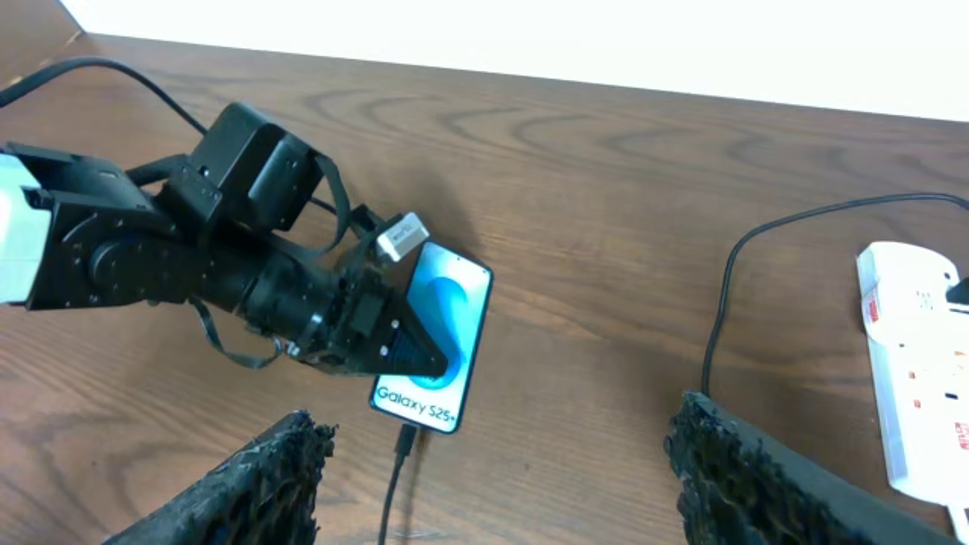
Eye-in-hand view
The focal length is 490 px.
**Question:** Picture this frame reflected across its horizontal center line. On which side of the phone, right or left, does the white power strip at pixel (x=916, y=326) land?
**Answer:** right

**Question:** Seen from behind a backlit sign showing this photo, does the white power strip appear to the right or left of the phone?
**Answer:** left

